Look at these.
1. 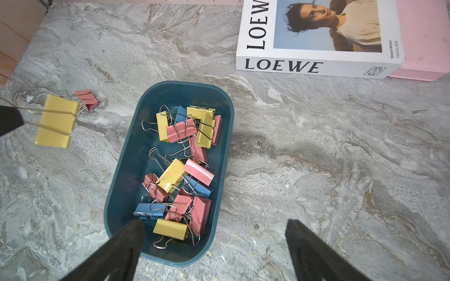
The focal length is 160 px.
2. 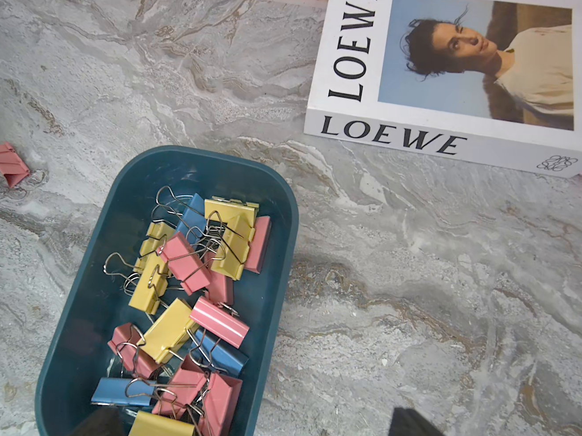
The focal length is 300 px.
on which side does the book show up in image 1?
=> Right.
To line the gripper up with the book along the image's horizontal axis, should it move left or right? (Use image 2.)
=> Right.
